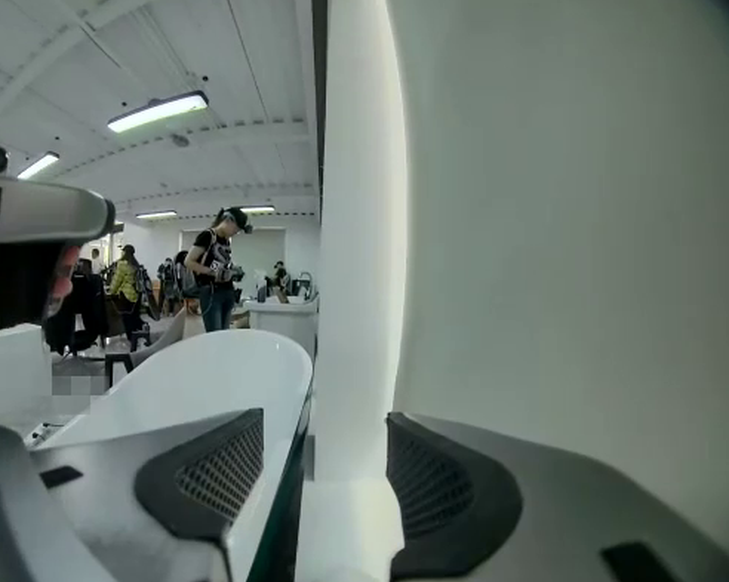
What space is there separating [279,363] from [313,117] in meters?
2.250

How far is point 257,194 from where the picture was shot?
3.717 m

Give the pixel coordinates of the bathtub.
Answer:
(206, 388)

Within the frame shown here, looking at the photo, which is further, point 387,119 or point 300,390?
point 300,390

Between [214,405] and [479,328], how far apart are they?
0.919 meters

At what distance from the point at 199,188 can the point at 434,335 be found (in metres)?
4.731

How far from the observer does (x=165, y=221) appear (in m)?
3.638

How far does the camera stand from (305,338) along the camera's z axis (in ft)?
4.658

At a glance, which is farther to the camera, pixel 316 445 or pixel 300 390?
pixel 300 390

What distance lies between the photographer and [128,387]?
451 millimetres

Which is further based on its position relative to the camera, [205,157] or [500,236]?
[205,157]

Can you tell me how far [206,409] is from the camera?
646 mm

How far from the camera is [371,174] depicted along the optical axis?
0.432 m

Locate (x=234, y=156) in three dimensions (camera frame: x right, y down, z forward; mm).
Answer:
(-1740, -1929, 2535)

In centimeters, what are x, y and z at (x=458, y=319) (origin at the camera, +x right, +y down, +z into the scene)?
(11.4, 3.3, 26.5)

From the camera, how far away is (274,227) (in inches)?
170.24

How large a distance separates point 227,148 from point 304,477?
11.304ft

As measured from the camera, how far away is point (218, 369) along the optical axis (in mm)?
796
